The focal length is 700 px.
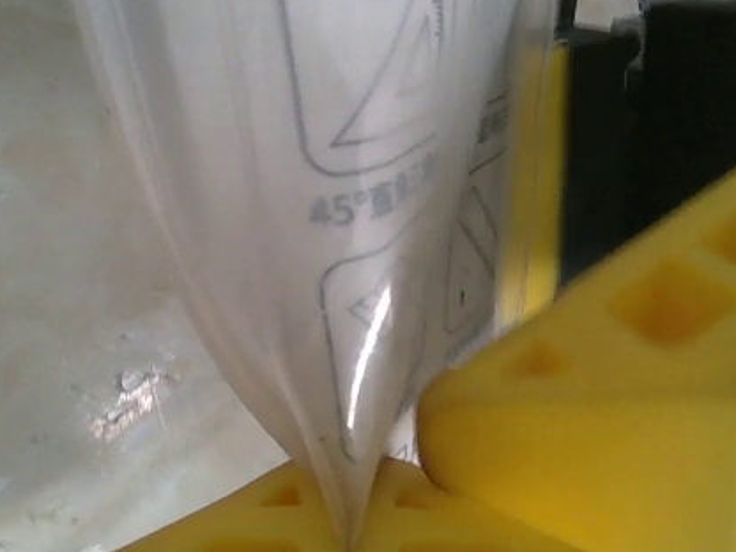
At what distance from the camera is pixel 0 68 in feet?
0.608

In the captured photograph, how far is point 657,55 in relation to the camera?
13.1 cm

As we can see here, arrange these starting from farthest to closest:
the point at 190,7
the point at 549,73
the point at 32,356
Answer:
the point at 32,356
the point at 549,73
the point at 190,7

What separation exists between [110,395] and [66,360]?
0.019 meters

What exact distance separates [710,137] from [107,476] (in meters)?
0.189

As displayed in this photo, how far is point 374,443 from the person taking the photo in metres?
0.086

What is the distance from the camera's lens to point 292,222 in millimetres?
76

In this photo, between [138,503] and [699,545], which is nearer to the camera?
[699,545]

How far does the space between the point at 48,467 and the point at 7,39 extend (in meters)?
0.123

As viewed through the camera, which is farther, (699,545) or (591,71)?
(591,71)

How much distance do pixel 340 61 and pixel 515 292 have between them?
73 mm

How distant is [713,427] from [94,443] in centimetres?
18.9

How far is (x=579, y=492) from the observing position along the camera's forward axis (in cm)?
7.5

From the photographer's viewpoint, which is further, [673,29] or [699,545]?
[673,29]

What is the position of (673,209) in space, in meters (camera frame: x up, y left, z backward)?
(0.013, -0.061, -0.141)

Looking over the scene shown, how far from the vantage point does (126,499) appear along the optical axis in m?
0.220

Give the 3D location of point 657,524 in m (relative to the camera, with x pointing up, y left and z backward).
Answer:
(-0.026, -0.030, -0.073)

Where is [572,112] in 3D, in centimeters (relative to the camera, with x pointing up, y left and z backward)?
(3.0, -3.7, -12.7)

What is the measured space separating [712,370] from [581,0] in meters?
0.401

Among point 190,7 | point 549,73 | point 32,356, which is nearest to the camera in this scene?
point 190,7

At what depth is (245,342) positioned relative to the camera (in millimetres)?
81

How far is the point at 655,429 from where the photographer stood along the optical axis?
68 mm

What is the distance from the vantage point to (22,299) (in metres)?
0.193
